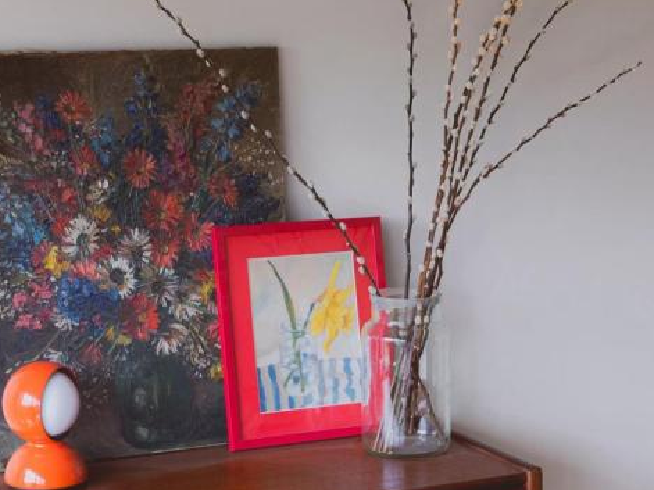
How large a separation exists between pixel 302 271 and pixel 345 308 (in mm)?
104

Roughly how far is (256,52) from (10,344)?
627mm

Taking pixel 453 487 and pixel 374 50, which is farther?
pixel 374 50

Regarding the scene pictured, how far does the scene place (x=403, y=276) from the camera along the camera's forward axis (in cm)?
238

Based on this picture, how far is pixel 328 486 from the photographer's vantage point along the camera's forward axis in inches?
77.5

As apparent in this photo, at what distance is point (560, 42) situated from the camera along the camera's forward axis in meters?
2.49

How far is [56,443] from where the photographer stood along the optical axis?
1938 millimetres

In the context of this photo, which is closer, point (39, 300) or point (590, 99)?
point (39, 300)

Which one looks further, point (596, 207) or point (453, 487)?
point (596, 207)

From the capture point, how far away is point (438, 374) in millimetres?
2194

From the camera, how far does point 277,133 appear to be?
2.26 m

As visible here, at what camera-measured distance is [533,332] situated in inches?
99.6

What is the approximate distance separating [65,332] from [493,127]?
34.2 inches

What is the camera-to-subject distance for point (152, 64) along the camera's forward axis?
2152 mm

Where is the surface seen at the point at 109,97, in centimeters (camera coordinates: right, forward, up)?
(-34, 212, 23)

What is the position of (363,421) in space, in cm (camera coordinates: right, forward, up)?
(6, 218, -29)

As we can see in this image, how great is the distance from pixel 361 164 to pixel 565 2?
51 cm

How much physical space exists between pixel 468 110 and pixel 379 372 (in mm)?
552

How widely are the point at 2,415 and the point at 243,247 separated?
466 millimetres

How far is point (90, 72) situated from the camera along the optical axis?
211 centimetres

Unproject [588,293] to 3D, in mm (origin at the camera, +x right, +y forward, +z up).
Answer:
(506, 2568, -94)
